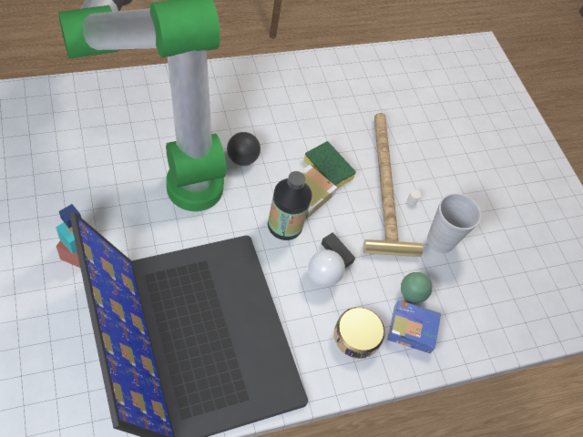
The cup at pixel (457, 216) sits 128cm from the camera.
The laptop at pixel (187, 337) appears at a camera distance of 112cm.
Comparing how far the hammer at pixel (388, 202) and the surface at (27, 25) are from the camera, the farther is the surface at (27, 25).
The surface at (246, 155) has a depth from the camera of 129cm.
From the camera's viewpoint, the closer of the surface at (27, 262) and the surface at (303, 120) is the surface at (27, 262).
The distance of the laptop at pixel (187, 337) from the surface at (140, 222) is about 25cm.
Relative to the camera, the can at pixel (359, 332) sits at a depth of 115cm.
